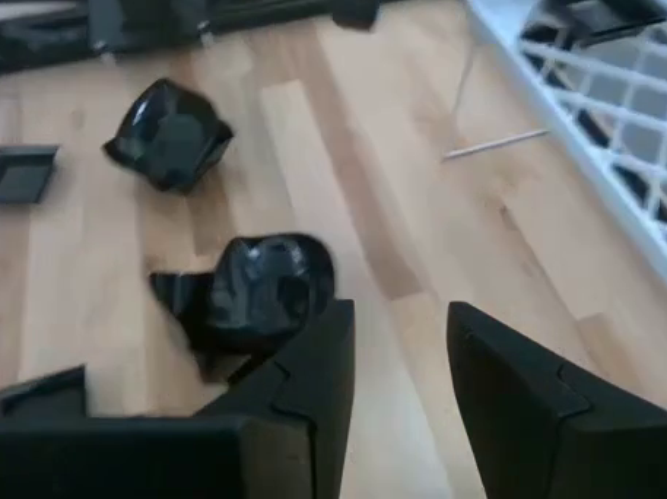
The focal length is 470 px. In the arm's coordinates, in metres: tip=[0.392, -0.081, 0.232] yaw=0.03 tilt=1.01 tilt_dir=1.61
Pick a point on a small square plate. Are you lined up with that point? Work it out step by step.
Small square plate: at (13, 175)
Spot straight below the gripper: (379, 490)
Gap right in the image ≈ -0.320 m
Gap up in the image ≈ 0.243 m
Image right, in the arm's axes = (cos(yaw), sin(yaw)) = (cos(0.03), sin(0.03)) = (1.000, 0.030)
Image up, in the arm's axes = (-sin(yaw), cos(yaw)) = (-0.030, 1.000)
Move = gap right × image right + gap up × image up = -0.320 × (1.000, 0.030) + 0.243 × (-0.030, 1.000) = (-0.327, 0.233) m
Target = tip + move = (0.392, -0.081) + (-0.327, 0.233) = (0.065, 0.152) m
Distance to move = √((-0.327)² + 0.233²) = 0.402 m
Lined up (within 0.02 m)? 0.402 ≥ 0.02, so no
